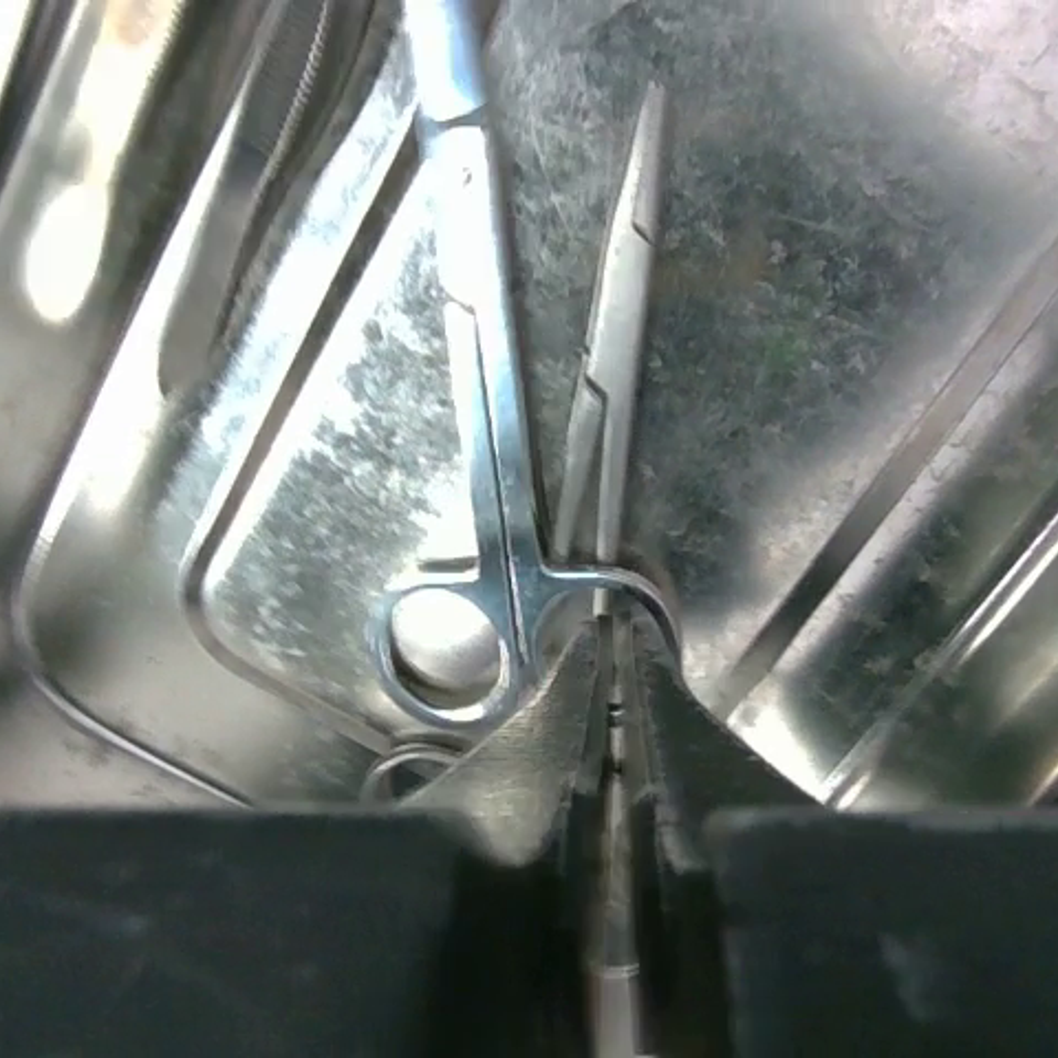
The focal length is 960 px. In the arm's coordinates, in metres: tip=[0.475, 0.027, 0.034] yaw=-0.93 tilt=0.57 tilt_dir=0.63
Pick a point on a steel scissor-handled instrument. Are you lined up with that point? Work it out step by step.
Steel scissor-handled instrument: pixel (516, 585)
Where the gripper would land: (616, 600)
Error right in the image ≈ -0.017 m
Error up in the image ≈ 0.004 m
Image right, in the arm's axes = (cos(yaw), sin(yaw)) = (cos(-0.93), sin(-0.93)) = (0.598, -0.802)
Image up, in the arm's axes = (-sin(yaw), cos(yaw)) = (0.802, 0.598)
Move = error right × image right + error up × image up = -0.017 × (0.598, -0.802) + 0.004 × (0.802, 0.598) = (-0.007, 0.016) m
Target = tip + move = (0.475, 0.027) + (-0.007, 0.016) = (0.468, 0.043) m
Length of the move = √((-0.007)² + 0.016²) = 0.017 m
Lined up (within 0.02 m)? 0.017 < 0.02, so yes
